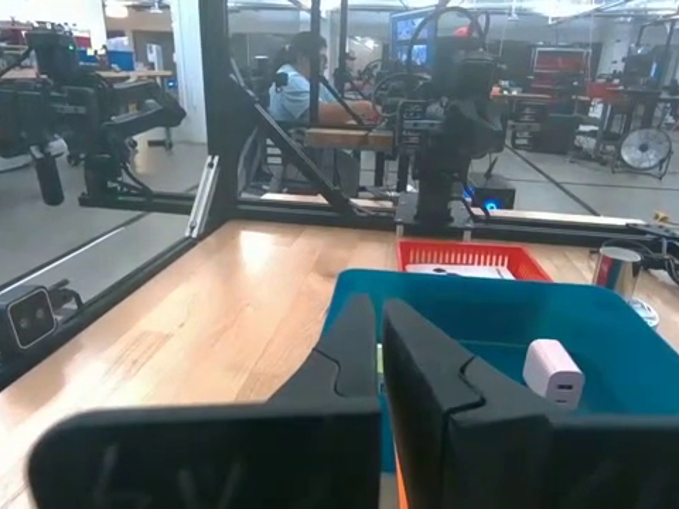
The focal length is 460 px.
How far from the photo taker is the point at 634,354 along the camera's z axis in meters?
0.36

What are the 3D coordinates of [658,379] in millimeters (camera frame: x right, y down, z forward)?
(231, 91, 328)

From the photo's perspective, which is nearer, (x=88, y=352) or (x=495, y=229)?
(x=88, y=352)

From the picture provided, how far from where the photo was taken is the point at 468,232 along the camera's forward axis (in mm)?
724

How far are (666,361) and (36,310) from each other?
0.51 meters

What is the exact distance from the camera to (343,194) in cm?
77.4

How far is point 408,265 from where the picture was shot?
0.56 meters

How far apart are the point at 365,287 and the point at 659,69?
4.58 metres

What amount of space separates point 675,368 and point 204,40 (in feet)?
2.33

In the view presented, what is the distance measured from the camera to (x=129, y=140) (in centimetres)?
84.8

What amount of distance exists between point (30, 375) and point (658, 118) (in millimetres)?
4812

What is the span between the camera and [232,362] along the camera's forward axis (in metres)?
0.41

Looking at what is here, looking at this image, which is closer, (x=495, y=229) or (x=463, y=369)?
(x=463, y=369)

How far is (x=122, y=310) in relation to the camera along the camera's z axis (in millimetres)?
491

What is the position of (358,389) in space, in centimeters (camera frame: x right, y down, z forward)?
(0.3, 1.9, 6.4)

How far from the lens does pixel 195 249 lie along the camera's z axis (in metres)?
0.66

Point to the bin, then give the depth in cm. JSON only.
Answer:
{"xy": [487, 318], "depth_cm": 44.1}

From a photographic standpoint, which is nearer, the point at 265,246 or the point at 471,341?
the point at 471,341
